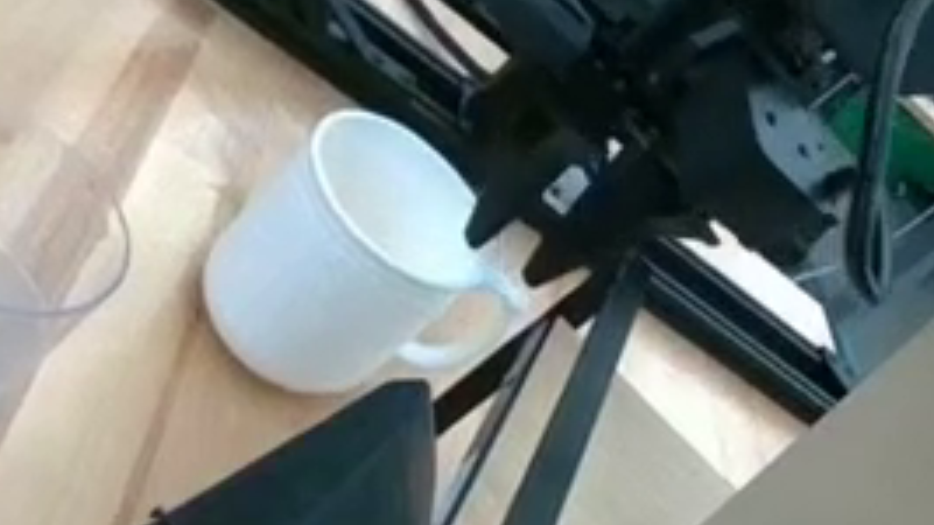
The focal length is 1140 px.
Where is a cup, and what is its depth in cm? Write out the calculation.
Position in the image: (344, 264)
Opposite edges: (266, 375), (461, 180)
Apparent size = √((461 - 266)² + (375 - 180)²) = 276 px
Real size ≈ 10.8 cm
Distance from the camera = focal length · real size / apparent size = 1140 · 10.8 / 276 = 44.6 cm
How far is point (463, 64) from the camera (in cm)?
72.6
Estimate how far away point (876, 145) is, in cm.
35.5
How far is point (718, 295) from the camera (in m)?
0.78
